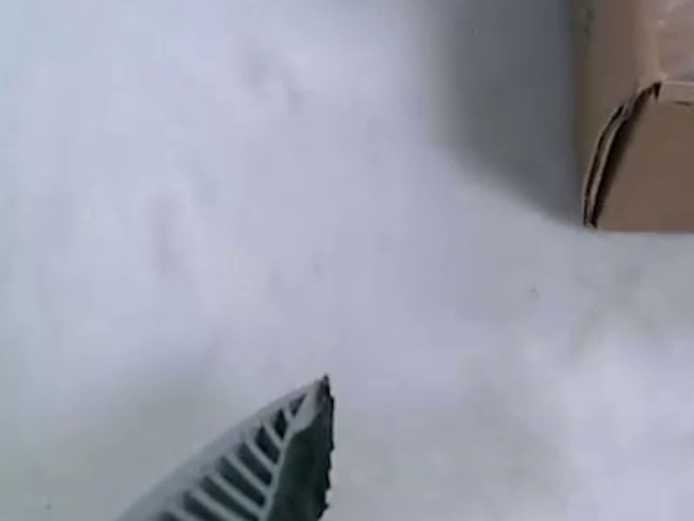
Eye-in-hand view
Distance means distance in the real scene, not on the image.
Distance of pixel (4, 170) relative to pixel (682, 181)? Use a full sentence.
The actual distance between pixel (682, 181) and pixel (4, 170) is close to 162 mm.
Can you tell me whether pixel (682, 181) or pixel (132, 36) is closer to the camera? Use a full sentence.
The nearer to the camera, of pixel (682, 181) and pixel (132, 36), is pixel (682, 181).
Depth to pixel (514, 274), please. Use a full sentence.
Looking through the camera, pixel (514, 274) is about 185 mm away.
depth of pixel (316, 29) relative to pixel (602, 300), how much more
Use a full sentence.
From the viewpoint, pixel (316, 29) is farther than pixel (602, 300) by approximately 37 mm.
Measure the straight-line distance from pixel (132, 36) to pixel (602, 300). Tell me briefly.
Straight-line distance, pixel (132, 36) to pixel (602, 300): 141 mm.
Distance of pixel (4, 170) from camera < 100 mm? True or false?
False
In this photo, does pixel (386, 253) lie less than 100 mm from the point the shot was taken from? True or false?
False
